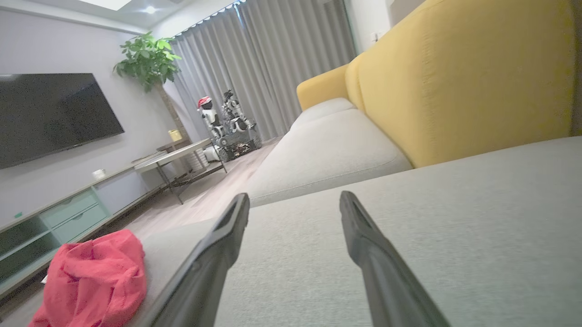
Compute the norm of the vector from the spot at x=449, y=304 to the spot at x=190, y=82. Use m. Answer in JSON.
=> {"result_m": 4.47}
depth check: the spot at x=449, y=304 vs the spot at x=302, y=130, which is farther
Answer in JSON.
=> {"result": "spot at x=302, y=130"}
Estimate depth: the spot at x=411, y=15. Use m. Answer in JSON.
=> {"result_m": 0.51}
